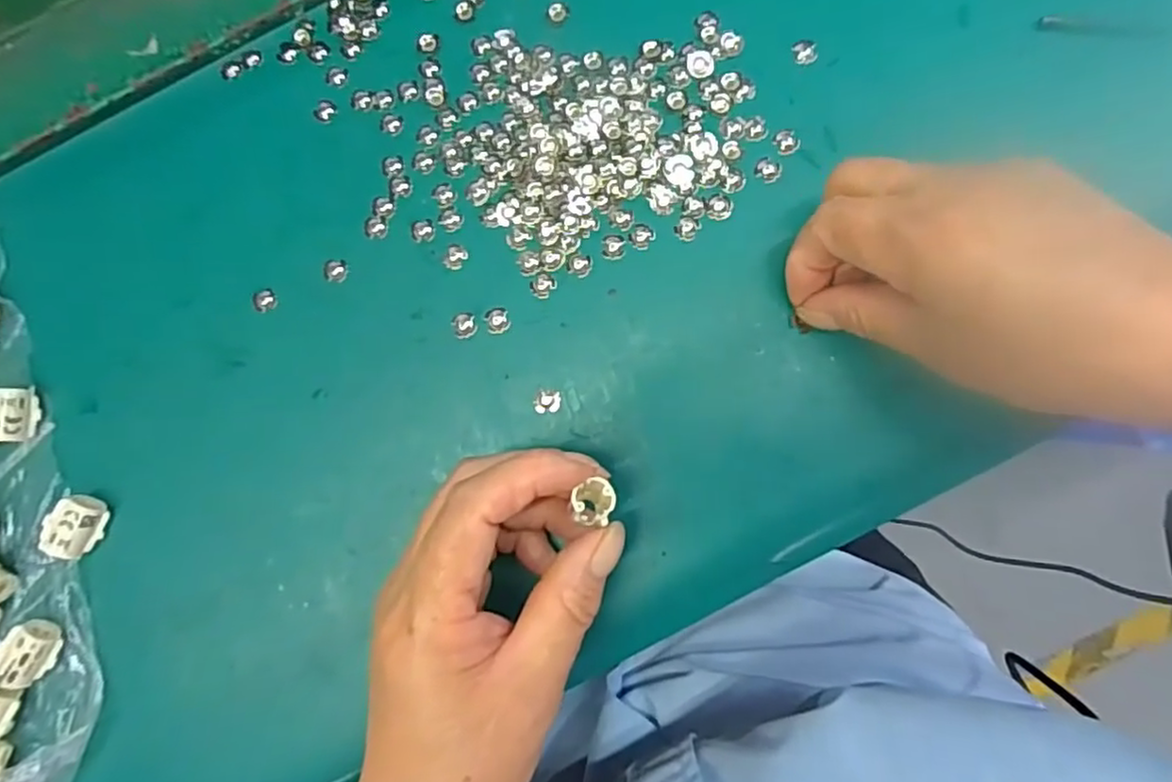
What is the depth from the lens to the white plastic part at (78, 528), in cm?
27.7
